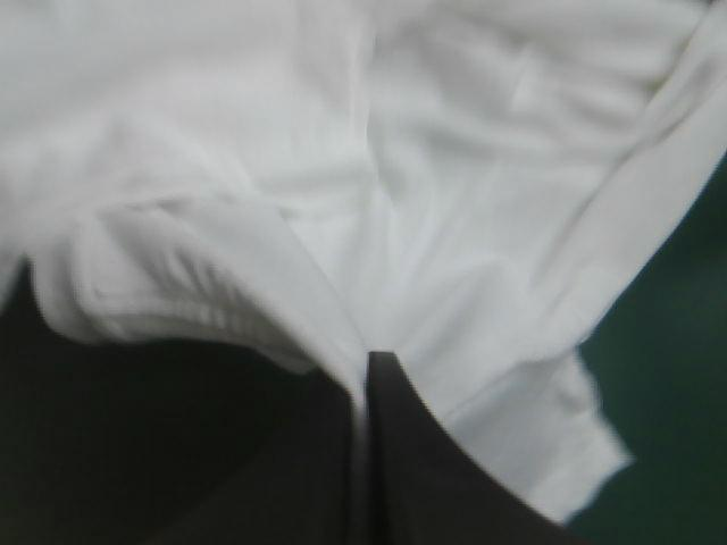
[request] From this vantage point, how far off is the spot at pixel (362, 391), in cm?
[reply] 10.5 centimeters
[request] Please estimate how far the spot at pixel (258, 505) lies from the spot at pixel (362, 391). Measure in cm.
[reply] 4.1 centimeters
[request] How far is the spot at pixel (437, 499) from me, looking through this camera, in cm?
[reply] 6.7 centimeters
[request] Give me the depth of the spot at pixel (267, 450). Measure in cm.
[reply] 8.0 centimeters
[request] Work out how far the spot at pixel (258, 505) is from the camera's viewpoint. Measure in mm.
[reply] 66 millimeters
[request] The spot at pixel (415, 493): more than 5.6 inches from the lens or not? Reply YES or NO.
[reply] NO
